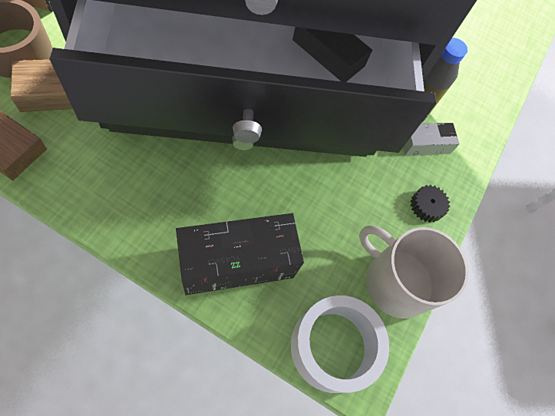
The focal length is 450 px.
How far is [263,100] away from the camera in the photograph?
424mm

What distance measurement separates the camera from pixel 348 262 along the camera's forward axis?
1.875 feet

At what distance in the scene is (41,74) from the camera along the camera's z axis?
57.9 centimetres

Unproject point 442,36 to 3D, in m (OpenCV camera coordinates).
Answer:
(0.152, -0.158, 0.416)

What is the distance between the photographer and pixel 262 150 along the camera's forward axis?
61.9 cm

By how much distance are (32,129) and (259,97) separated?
0.341 meters

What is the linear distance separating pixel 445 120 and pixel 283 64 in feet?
0.960

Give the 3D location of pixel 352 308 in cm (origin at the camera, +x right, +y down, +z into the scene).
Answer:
(8.4, 11.1, 50.0)

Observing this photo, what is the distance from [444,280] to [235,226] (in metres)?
0.259

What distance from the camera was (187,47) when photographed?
1.699 ft

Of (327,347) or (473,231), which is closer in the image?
(327,347)

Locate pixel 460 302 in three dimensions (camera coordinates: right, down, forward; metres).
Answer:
(0.501, 0.260, 1.234)

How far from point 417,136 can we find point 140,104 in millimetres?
379

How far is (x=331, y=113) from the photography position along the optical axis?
0.438 m

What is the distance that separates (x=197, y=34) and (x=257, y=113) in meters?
0.156

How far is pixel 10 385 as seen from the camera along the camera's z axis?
101.3 cm

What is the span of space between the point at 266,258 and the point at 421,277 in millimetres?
216

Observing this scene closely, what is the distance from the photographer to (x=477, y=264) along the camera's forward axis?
1.286m

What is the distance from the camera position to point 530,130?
1.506 meters
